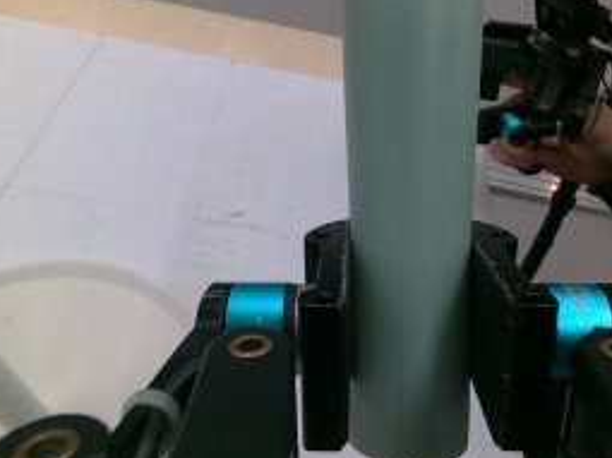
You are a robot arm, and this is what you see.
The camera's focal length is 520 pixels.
Query: the depth at the spot at (339, 161)? Say it as you would aloud.
Result: forty-six centimetres
Query: Who's farther from the camera here, the spot at (543, 44) or the spot at (447, 425)?
Result: the spot at (543, 44)
Query: Camera distance of the spot at (262, 245)? Say it as you would aloud.
Result: thirty-nine centimetres
Query: How far from the camera would you say the spot at (392, 310) is? Say it as you would aloud.
Result: nine centimetres
Query: Along the viewing direction, how far away is the spot at (582, 229)? Say it as you would aloud.
Result: one hundred thirty-eight centimetres
Query: is the spot at (63, 85) closer than 70 centimetres to the camera
Result: yes
